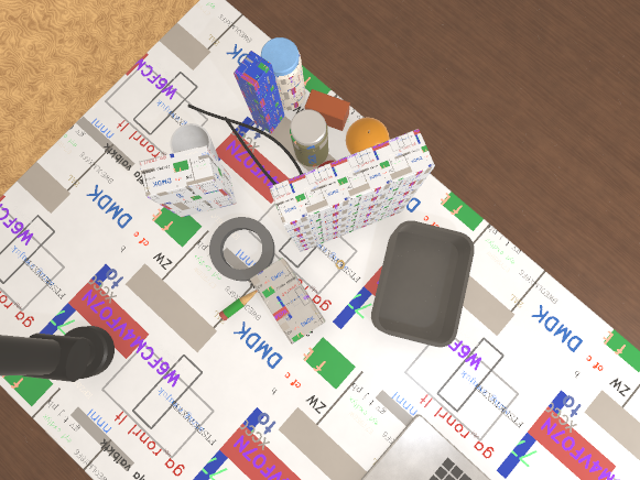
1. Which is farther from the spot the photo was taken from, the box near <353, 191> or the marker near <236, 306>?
marker
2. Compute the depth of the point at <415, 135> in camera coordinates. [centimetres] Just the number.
59.8
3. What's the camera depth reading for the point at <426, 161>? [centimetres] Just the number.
59.3
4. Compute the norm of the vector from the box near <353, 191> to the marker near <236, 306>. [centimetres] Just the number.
36.8
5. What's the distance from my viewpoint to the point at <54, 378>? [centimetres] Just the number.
73.3
